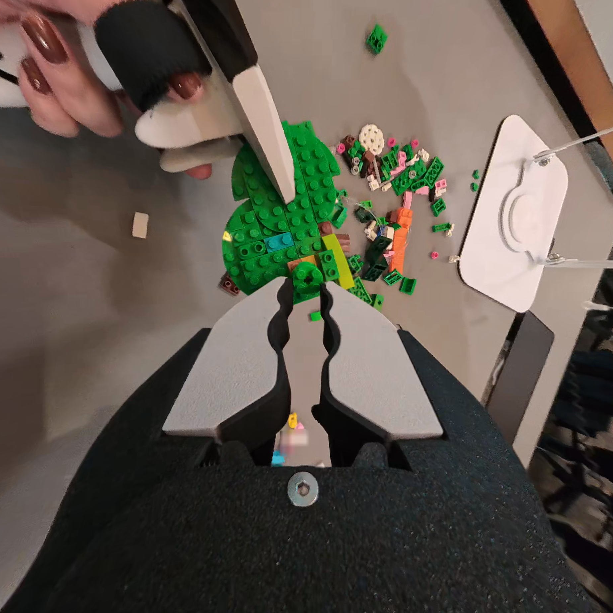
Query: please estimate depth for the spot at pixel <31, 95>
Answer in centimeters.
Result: About 11.4cm
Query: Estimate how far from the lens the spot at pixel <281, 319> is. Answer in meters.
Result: About 0.101m
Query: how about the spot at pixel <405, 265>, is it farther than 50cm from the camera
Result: No
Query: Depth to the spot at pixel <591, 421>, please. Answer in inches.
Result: About 58.2in
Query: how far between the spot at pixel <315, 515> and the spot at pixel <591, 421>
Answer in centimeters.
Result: About 219.5cm
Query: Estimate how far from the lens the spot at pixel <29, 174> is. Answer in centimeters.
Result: About 16.9cm
